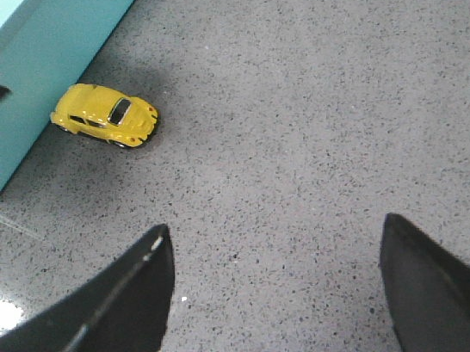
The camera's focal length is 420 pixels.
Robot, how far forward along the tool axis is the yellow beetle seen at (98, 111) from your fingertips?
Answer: Around 25.5 centimeters.
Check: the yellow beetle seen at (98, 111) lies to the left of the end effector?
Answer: Yes.
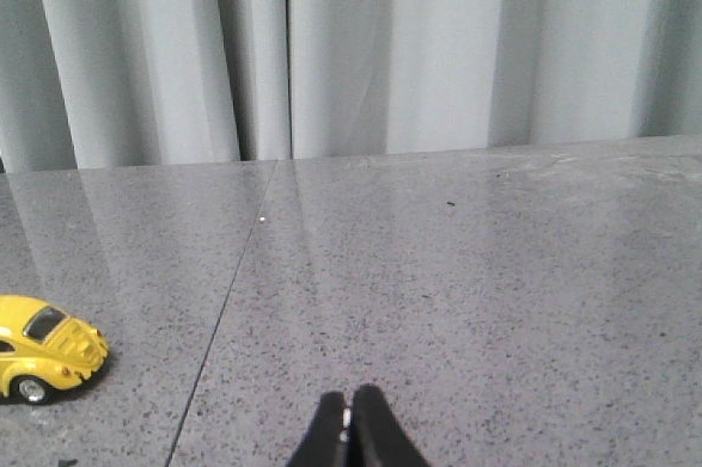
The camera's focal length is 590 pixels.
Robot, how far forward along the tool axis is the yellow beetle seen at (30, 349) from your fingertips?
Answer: Around 14.4 centimeters.
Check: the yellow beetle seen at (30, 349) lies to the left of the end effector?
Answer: Yes.
